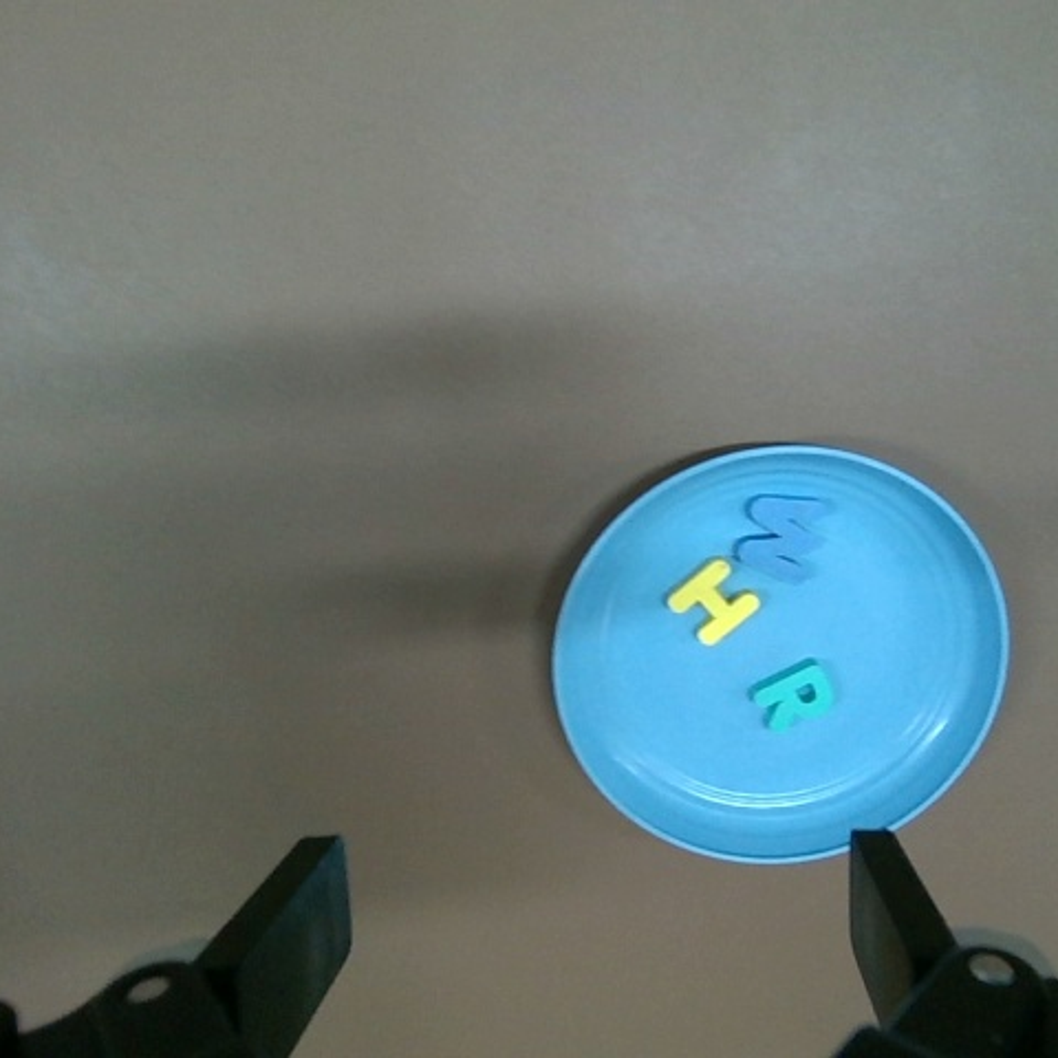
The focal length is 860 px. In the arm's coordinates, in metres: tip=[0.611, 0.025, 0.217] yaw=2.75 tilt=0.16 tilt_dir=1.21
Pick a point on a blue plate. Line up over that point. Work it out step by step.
Blue plate: at (781, 633)
Going straight down, the gripper lands at: (623, 544)
Offset right in the image: about 0.070 m
Offset up in the image: about -0.047 m
Image right, in the arm's axes = (cos(yaw), sin(yaw)) = (cos(2.75), sin(2.75)) = (-0.924, 0.382)
Image up, in the arm's axes = (-sin(yaw), cos(yaw)) = (-0.382, -0.924)
Move = offset right * image right + offset up * image up = 0.070 * (-0.924, 0.382) + (-0.047) * (-0.382, -0.924) = (-0.047, 0.070) m
New position = tip + move = (0.611, 0.025) + (-0.047, 0.070) = (0.564, 0.095) m
Length of the move = sqrt((-0.047)^2 + 0.070^2) = 0.084 m
Lined up before moving (within 0.02 m)? 0.084 >= 0.02, so no
